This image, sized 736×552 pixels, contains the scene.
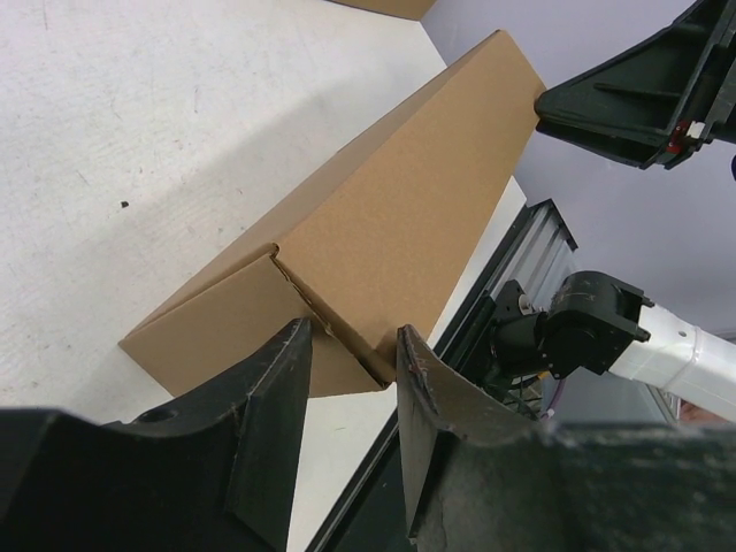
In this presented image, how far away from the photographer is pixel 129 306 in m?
0.271

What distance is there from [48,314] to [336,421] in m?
0.203

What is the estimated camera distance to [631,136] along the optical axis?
27.2cm

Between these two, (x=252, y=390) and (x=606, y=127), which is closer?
(x=252, y=390)

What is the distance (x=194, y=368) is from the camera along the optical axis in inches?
8.85

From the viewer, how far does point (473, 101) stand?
0.238 m

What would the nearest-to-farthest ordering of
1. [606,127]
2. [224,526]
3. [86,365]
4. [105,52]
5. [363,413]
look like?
[224,526], [86,365], [606,127], [105,52], [363,413]

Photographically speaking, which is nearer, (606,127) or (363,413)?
(606,127)

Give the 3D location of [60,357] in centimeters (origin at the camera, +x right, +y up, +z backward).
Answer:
(-16.5, -4.1, -24.2)

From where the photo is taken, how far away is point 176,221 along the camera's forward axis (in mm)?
303

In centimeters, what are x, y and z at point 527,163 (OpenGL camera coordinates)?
(24.9, 18.1, -69.4)

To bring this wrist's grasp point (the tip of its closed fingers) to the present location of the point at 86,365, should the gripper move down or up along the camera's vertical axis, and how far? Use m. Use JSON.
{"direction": "down", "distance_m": 0.030}

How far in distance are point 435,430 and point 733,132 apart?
294mm

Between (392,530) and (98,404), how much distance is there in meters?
0.238

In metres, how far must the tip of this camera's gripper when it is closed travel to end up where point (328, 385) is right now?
0.031

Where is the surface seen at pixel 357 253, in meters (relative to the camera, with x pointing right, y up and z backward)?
(-0.003, 0.009, -0.152)

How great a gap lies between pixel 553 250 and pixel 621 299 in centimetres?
27.4

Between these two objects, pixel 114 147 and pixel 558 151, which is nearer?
pixel 114 147

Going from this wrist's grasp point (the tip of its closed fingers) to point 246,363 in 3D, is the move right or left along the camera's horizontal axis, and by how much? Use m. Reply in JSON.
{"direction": "left", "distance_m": 0.022}

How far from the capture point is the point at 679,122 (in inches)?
10.19

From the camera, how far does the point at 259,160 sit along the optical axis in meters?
0.360

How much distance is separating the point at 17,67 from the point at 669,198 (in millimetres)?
714

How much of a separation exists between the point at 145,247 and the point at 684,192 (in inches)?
25.86

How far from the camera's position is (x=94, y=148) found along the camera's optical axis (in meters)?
0.280

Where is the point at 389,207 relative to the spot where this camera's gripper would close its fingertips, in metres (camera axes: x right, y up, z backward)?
(0.014, 0.045, -0.020)

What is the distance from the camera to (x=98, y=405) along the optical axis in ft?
0.815

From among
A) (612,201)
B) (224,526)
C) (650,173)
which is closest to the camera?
(224,526)
